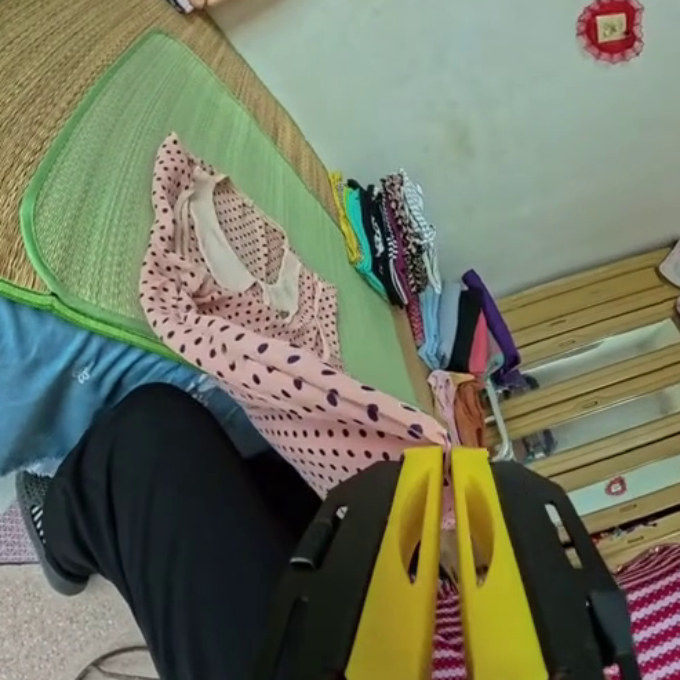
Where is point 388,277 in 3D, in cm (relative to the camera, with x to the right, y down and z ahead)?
(15.9, -21.7, 135.8)

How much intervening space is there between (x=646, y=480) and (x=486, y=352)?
3.662ft

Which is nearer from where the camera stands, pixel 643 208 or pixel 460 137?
pixel 460 137

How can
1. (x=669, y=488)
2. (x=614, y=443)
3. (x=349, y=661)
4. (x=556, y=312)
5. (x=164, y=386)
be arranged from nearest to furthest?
(x=349, y=661) < (x=164, y=386) < (x=669, y=488) < (x=614, y=443) < (x=556, y=312)

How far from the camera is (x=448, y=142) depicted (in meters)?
1.42

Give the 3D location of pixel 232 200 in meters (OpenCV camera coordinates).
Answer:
(-0.194, -0.248, 0.684)

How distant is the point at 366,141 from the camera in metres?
1.39

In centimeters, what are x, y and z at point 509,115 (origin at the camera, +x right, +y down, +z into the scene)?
(56.0, -89.8, 130.3)

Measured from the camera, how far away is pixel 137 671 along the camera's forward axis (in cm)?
61.0

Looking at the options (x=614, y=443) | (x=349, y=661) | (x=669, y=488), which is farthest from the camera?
(x=614, y=443)

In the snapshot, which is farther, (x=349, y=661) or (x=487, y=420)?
(x=487, y=420)

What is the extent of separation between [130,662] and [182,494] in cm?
69.8

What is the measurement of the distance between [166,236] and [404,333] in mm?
1313

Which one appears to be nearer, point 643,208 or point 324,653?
point 324,653

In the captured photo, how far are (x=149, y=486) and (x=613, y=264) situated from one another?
8.542 feet

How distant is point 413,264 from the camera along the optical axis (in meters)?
1.30

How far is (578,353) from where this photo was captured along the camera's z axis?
6.482 feet

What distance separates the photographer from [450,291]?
1.90 meters

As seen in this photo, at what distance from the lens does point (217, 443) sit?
0.40 m

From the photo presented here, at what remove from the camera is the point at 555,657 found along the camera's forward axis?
4.3 centimetres

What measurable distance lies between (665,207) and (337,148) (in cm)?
178.8

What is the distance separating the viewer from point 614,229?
185.5 cm
